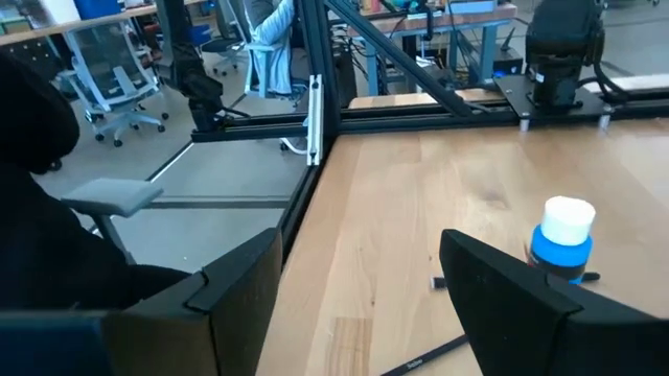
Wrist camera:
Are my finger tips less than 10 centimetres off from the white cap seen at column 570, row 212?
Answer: nope
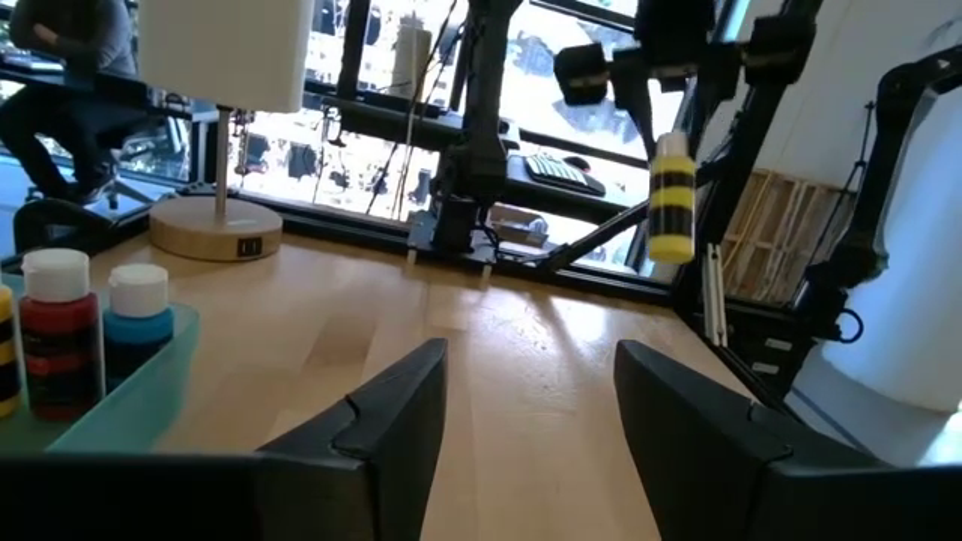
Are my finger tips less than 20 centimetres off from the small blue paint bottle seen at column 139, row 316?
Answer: nope
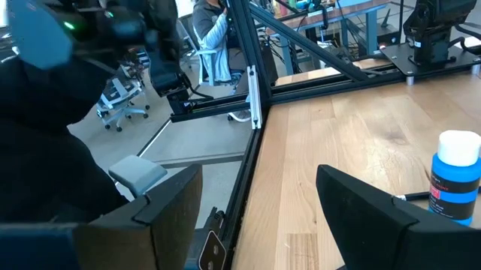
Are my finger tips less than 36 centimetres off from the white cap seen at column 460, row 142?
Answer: yep
